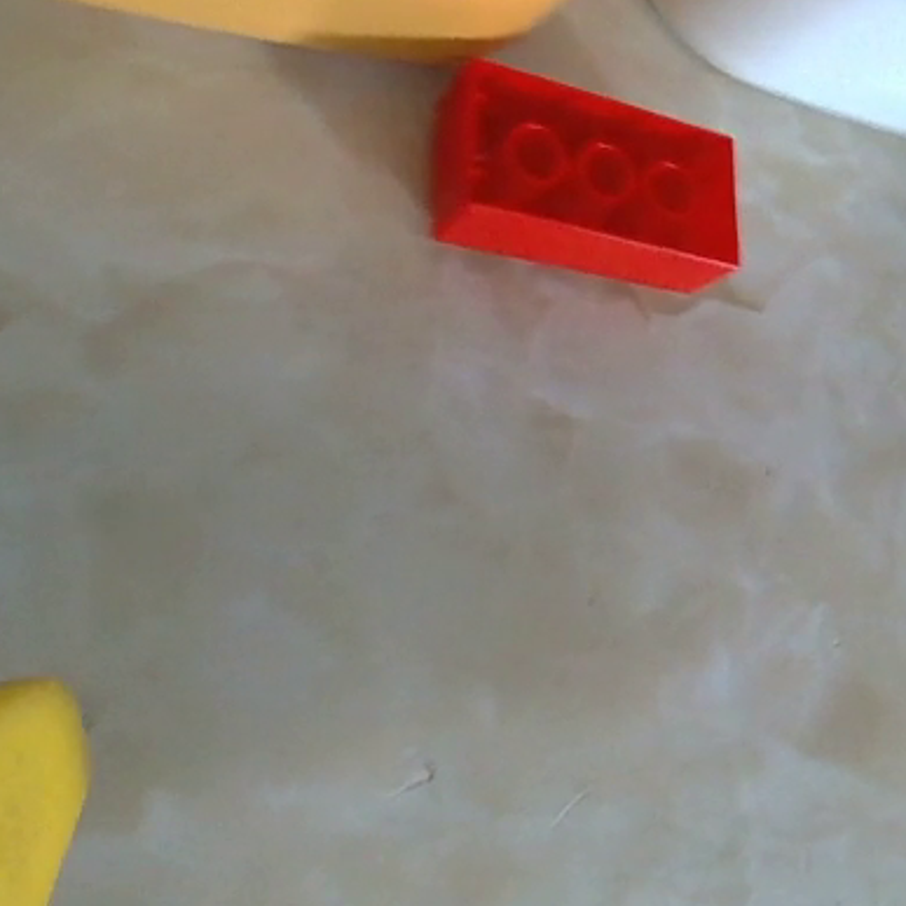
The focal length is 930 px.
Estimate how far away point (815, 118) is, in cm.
25.3
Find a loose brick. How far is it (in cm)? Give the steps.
Pixel: (586, 176)
Edges: (431, 144), (736, 209)
Apparent size = √((736 - 431)² + (209 - 144)²) = 312 px
Real size ≈ 6.7 cm
Depth = focal length · real size / apparent size = 930 · 6.7 / 312 = 20.0 cm
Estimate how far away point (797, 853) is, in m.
0.200
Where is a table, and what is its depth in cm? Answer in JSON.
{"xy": [504, 602], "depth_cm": 18.1}
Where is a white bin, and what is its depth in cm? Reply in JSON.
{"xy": [902, 29], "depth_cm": 20.1}
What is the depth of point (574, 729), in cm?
18.2
